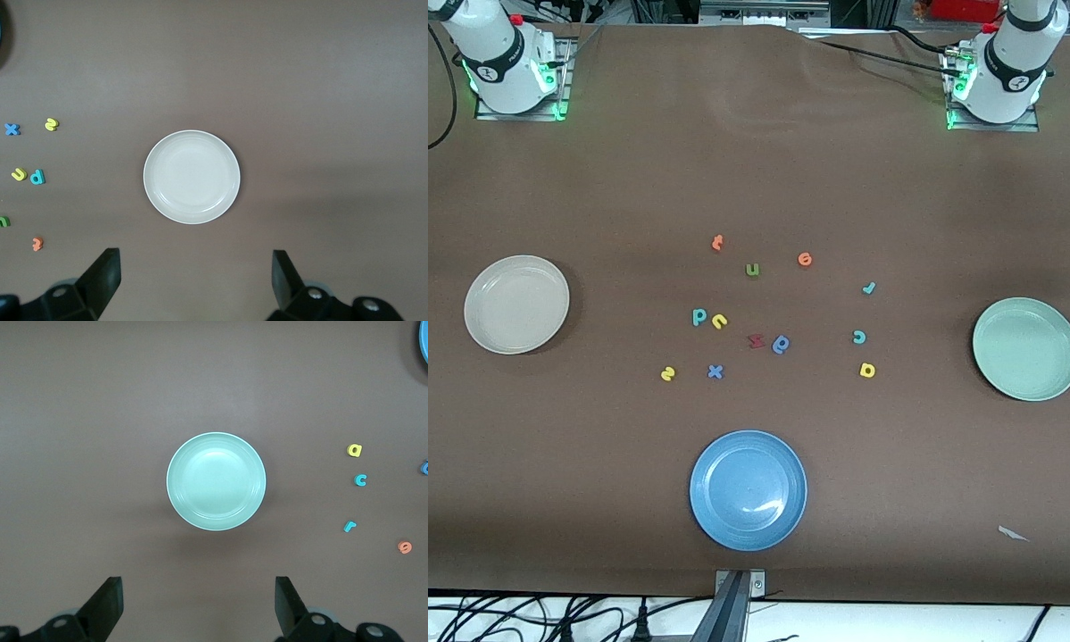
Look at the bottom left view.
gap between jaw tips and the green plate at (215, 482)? Approx. 37.4 cm.
